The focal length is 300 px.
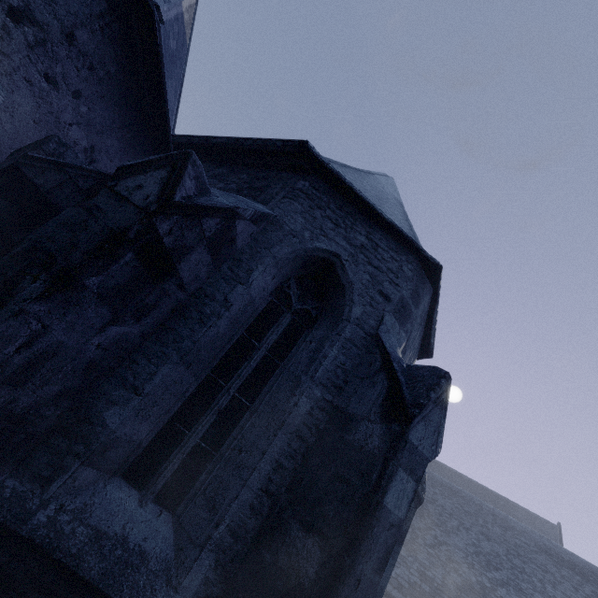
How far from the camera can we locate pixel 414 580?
11875 mm

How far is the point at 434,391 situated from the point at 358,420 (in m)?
0.84

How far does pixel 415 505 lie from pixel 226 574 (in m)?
3.96

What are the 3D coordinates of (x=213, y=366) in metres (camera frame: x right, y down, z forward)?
(-1.06, 0.84, 3.72)

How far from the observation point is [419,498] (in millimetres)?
5398

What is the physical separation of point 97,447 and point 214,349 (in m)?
1.42

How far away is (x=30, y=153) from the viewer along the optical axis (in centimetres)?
390

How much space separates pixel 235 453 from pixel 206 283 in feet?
6.50

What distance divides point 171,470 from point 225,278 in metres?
2.23

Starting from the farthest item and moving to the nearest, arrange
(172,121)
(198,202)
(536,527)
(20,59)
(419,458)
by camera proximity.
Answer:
(536,527)
(172,121)
(20,59)
(419,458)
(198,202)

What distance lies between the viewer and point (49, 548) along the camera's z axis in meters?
2.38

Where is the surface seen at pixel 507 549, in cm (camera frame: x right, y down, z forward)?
(1007, 1209, 1441)

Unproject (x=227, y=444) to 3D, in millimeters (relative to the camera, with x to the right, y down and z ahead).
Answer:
(-838, 1703, 3504)

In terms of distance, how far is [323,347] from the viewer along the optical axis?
391 centimetres

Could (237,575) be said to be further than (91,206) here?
Yes

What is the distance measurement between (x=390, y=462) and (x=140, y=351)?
2.69 m

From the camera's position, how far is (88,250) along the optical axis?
7.05 ft

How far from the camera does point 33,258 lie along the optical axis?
2.08 meters

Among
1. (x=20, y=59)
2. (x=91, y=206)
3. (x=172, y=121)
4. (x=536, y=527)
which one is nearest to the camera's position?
(x=91, y=206)

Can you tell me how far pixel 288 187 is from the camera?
461 centimetres

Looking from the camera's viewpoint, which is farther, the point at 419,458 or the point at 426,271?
the point at 426,271

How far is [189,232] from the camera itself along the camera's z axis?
2873 mm

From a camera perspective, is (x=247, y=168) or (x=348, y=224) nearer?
(x=348, y=224)
